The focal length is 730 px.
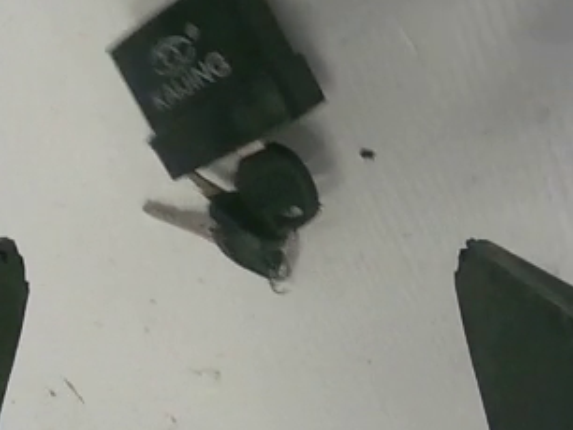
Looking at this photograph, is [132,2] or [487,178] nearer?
[487,178]

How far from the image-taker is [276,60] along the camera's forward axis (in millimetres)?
205

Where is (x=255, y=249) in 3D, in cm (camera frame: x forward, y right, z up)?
(24.0, -1.0, -1.1)

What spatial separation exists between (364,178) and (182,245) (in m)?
0.08

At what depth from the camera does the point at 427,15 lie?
0.657 feet

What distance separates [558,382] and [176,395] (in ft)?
0.78

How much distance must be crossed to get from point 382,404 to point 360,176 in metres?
0.09

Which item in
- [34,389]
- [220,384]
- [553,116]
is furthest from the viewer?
[34,389]

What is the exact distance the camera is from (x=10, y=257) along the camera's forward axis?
0.451 feet

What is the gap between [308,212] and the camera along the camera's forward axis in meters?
0.23

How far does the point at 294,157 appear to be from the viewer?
0.726 feet

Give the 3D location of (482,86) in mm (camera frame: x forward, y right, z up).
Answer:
(203, 54, 36)

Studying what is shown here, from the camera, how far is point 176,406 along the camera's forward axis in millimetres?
324

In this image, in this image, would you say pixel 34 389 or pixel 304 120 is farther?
pixel 34 389

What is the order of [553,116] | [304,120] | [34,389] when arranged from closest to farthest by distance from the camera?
[553,116]
[304,120]
[34,389]

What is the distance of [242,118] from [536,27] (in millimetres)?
84

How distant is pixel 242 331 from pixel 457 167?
113mm

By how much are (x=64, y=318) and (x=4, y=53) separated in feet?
0.41

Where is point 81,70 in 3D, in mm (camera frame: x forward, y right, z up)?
(261, -75, 53)

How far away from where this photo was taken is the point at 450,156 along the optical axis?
0.22 m

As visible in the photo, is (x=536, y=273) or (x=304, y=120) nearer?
(x=536, y=273)

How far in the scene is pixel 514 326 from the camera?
0.402ft

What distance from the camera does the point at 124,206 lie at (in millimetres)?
282
